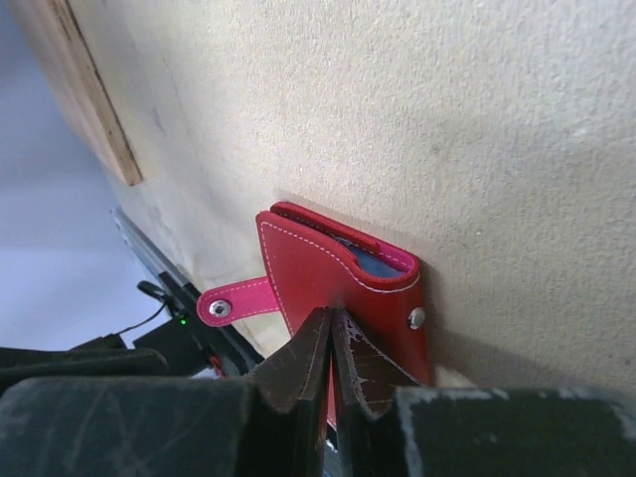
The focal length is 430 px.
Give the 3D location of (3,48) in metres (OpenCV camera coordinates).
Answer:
(-0.358, -0.217, 0.504)

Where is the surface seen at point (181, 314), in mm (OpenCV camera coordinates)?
(-141, 79, 452)

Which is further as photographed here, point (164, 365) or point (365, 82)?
point (164, 365)

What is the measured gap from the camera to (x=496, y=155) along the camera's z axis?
0.082 m

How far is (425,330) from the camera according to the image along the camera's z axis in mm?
130

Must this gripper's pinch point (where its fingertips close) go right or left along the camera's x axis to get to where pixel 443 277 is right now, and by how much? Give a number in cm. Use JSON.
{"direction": "right", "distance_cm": 2.9}

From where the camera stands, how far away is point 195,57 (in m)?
0.173

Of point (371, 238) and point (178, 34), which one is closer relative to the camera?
point (371, 238)

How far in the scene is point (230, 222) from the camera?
0.774ft

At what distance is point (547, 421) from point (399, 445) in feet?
0.037

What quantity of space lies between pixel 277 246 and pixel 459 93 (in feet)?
0.304

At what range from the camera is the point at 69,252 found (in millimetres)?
636

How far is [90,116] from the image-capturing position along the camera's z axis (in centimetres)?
35.5

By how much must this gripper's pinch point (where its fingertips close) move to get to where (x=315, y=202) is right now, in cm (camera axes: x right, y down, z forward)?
(-0.5, -4.1, 0.1)

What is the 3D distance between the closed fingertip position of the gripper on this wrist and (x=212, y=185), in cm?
11.7

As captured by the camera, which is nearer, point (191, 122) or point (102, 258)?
point (191, 122)

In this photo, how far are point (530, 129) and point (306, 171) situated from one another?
0.265 ft

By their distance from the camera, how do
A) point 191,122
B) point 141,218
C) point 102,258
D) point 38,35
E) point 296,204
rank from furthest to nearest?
1. point 102,258
2. point 141,218
3. point 38,35
4. point 191,122
5. point 296,204

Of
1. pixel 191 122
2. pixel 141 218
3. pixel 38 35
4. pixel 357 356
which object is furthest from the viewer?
pixel 141 218

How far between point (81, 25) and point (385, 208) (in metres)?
0.283

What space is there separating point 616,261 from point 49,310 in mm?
739

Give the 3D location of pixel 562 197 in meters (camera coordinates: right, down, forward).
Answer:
(0.044, -0.007, 0.075)

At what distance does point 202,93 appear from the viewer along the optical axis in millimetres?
185

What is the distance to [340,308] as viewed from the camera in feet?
0.445

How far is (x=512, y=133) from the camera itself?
7.8 cm

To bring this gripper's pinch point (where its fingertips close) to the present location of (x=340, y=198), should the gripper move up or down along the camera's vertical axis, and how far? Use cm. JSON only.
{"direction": "up", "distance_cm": 4.1}

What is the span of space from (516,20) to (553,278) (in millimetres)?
49
